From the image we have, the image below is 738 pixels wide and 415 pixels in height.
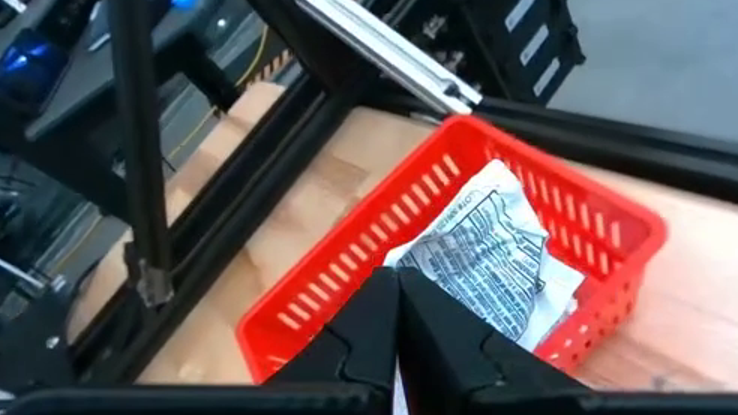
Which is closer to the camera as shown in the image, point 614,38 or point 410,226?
point 410,226

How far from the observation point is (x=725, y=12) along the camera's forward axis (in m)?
1.165

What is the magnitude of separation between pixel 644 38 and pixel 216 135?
1199 mm

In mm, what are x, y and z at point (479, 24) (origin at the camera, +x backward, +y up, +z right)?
(-424, 159, 95)

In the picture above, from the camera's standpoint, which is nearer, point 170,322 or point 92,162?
point 170,322

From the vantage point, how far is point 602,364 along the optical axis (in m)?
0.199

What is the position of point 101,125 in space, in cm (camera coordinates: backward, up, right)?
(-68.2, 11.9, -38.6)

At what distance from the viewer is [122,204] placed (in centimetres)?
83.2

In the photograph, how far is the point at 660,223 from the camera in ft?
0.511

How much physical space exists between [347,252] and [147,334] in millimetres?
184

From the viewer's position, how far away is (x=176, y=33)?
56.2 centimetres

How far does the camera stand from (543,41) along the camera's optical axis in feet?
1.573

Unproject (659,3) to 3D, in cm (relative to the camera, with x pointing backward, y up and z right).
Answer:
(-128.7, 53.6, 76.0)

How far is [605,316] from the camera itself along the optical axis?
0.181 m

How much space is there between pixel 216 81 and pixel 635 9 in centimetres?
112.0

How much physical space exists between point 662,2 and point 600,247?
1.400 metres

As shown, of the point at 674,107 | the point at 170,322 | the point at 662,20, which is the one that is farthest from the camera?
the point at 662,20

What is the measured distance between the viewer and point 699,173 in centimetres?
21.5

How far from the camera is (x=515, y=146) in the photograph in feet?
0.675

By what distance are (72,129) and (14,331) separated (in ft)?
1.186

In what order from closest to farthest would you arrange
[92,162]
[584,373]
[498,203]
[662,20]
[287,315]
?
[498,203], [584,373], [287,315], [92,162], [662,20]

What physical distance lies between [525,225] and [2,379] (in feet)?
1.296

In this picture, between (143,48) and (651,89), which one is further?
(651,89)
